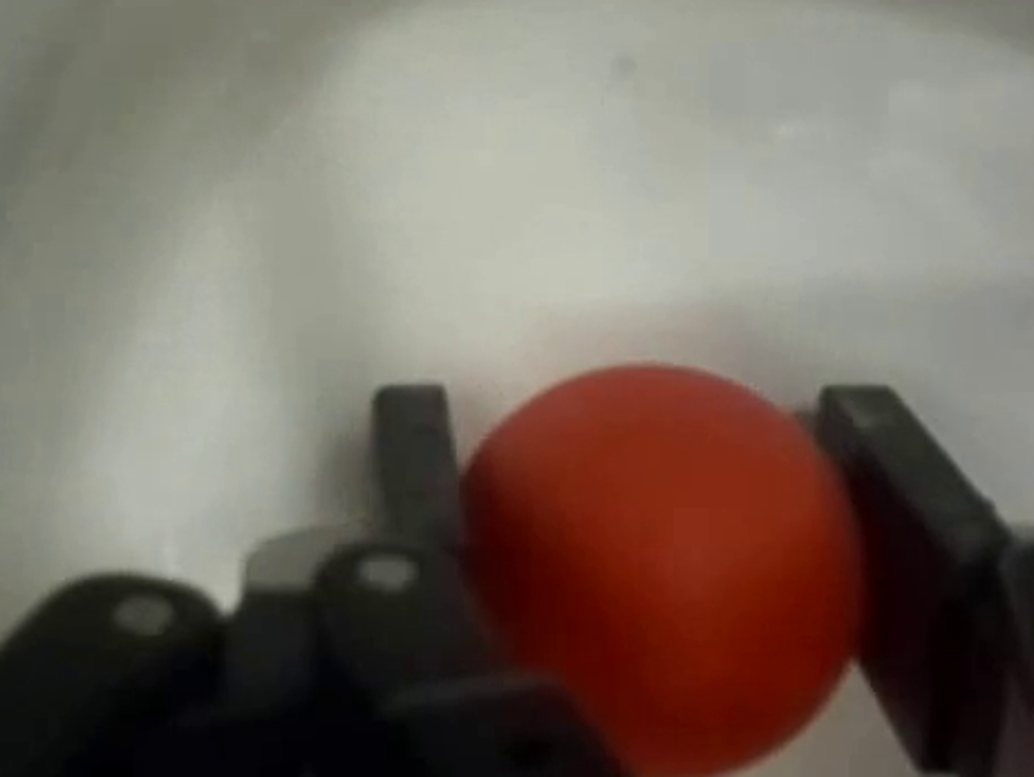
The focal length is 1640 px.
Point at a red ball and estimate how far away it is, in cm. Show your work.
Location: (659, 513)
Endpoints: (518, 410), (825, 699)
Size in pixels = sqrt((825 - 518)**2 + (699 - 410)**2) = 422 px
Physical size ~ 3.8 cm
Distance = focal length * physical size / size in pixels = 1640 * 3.8 / 422 = 14.8 cm
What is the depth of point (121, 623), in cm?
11.7
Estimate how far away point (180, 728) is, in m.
0.11
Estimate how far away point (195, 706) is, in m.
0.12
